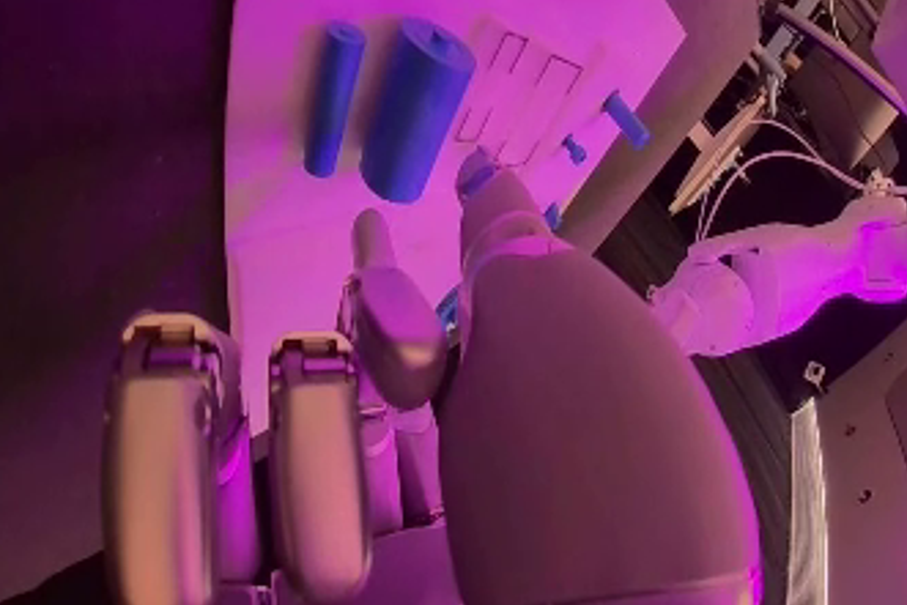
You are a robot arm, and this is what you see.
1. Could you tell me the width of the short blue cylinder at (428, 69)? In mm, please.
30 mm.
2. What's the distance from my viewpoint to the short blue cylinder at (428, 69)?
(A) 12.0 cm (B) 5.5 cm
A
